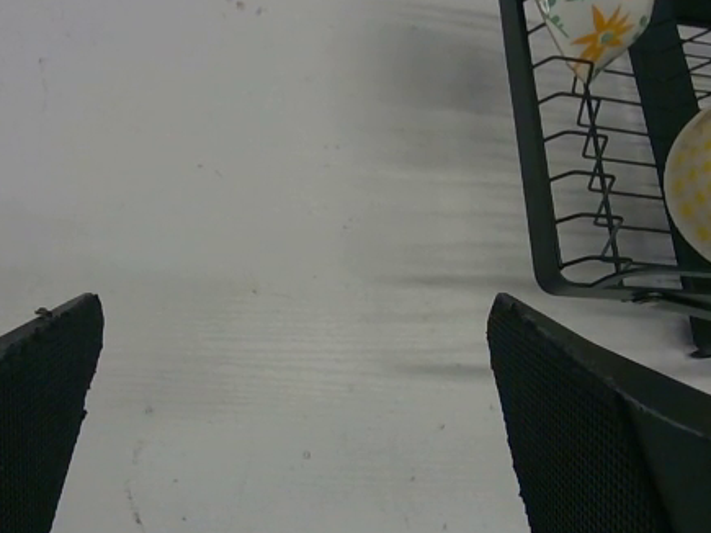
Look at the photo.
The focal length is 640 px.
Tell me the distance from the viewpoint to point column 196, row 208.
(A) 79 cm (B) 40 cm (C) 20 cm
B
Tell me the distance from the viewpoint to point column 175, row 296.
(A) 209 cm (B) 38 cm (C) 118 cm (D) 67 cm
B
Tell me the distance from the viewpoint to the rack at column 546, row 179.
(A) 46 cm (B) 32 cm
B
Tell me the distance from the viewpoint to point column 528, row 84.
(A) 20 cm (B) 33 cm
B
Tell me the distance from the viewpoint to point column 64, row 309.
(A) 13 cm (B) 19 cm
A
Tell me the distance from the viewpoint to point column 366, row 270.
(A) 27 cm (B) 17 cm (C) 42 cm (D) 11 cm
C
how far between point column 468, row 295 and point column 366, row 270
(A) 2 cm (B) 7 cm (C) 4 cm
B
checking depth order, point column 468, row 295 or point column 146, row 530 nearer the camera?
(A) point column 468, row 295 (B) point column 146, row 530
B
